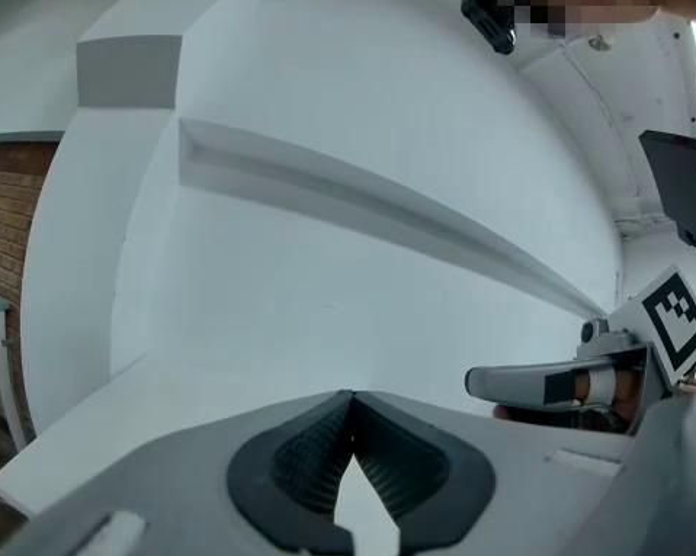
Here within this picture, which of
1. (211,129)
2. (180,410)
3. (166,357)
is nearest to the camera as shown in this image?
(180,410)

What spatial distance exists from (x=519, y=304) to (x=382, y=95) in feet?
4.367

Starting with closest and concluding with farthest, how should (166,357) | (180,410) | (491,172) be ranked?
(180,410) → (166,357) → (491,172)

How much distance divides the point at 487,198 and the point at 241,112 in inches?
37.51

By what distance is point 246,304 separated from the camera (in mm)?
667

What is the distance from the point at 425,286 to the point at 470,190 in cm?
43.3

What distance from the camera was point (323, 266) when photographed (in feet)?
2.463

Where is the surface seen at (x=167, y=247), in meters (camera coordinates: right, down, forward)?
(-0.573, -0.102, 0.582)

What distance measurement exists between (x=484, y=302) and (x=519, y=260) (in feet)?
1.132

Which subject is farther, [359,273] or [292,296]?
[359,273]

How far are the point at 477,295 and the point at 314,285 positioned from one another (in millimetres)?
809

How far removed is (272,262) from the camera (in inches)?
27.38

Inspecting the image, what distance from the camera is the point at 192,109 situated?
0.457 meters

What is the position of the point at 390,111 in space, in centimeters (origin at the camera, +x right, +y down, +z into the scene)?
(14.8, -59.1, 66.5)

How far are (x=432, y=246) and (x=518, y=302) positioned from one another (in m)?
0.769

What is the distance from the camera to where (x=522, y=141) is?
985 mm

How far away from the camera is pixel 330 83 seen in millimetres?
593

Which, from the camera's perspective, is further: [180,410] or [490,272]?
[490,272]

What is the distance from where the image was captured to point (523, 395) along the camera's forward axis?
0.100m

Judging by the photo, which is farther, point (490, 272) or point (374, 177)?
point (490, 272)

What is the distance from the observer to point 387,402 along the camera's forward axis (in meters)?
0.092

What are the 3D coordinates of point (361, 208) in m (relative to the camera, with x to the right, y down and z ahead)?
(0.049, -0.260, 0.797)

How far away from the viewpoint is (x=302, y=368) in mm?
726
